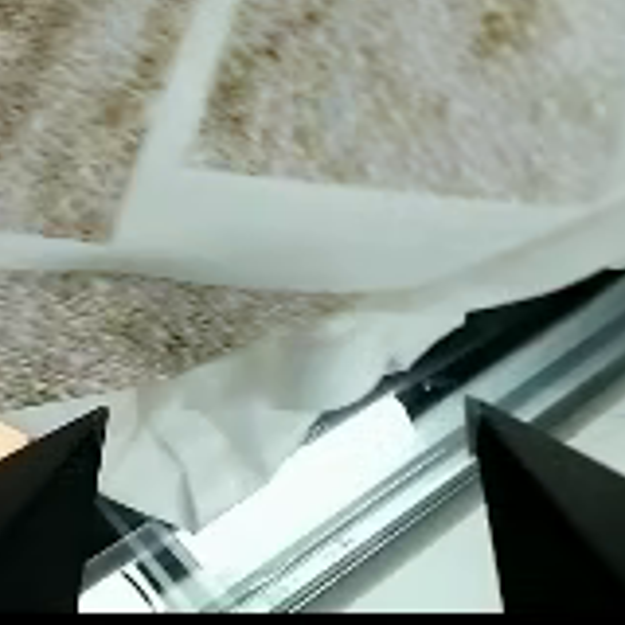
depth from camera for the surface at (142, 80)
Report lengths in m. Leave out the unit.
0.187
depth from camera for the surface at (615, 392)
Report lengths in m. Leave out the unit.
0.405
depth from camera for the surface at (29, 357)
Report lengths in m. Leave out the unit.
0.199
depth from camera for the surface at (419, 552)
Report lengths in m. Leave out the unit.
0.364
depth from camera for the surface at (208, 95)
Report lengths in m. Leave out the unit.
0.183
depth from camera for the surface at (64, 130)
Report lengths in m. Leave out the unit.
0.190
Camera-to-surface at (259, 220) range, in m? Leave out the unit.
0.185
